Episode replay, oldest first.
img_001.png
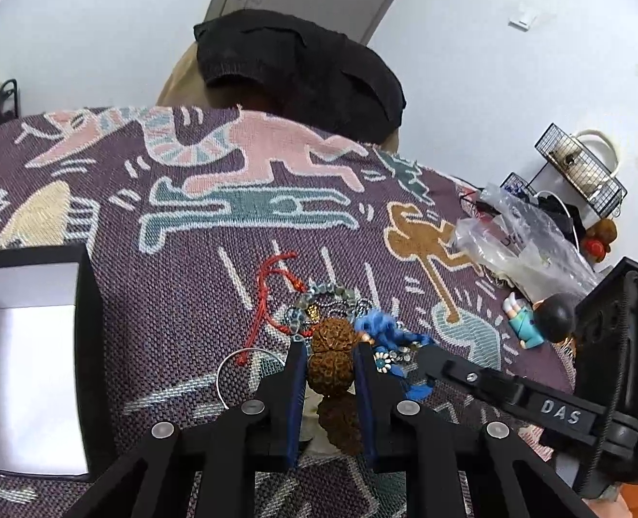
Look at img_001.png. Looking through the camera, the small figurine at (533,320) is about thirty-one centimetres away.
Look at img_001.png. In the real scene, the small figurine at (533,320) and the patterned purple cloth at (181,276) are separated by forty centimetres, point to point.
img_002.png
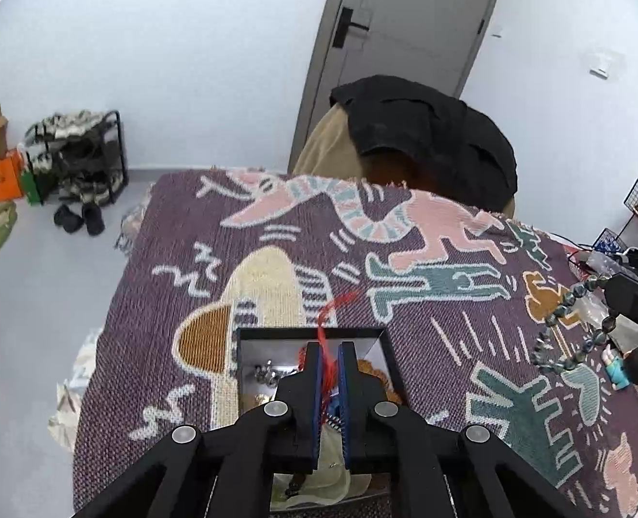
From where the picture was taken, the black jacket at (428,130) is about fifty-seven centimetres away.
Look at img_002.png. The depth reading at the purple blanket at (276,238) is thirty-four centimetres.
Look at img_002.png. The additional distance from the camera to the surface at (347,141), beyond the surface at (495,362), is twenty-nine centimetres.
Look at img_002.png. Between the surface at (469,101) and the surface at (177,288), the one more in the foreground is the surface at (177,288).
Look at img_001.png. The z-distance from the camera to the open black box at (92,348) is eleven centimetres.
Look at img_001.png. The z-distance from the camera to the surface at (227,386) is sixteen centimetres.
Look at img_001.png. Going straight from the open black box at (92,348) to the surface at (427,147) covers one hundred twenty-four centimetres.
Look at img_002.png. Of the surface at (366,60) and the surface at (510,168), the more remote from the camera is the surface at (366,60).
